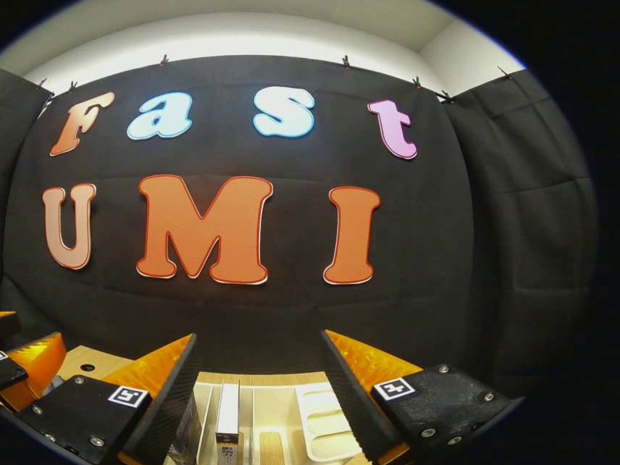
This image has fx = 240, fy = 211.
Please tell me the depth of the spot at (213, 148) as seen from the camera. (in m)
0.548 metres or so.
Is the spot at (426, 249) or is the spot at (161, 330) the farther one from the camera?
It would be the spot at (426, 249).
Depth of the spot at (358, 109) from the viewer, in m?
0.666 metres, roughly.
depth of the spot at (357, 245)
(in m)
Roughly 0.645 metres from the viewpoint.
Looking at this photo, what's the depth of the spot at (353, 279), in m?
About 0.648 metres.
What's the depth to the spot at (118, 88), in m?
I'd estimate 0.476 metres.
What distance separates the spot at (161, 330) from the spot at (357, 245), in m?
Close to 0.642 metres.
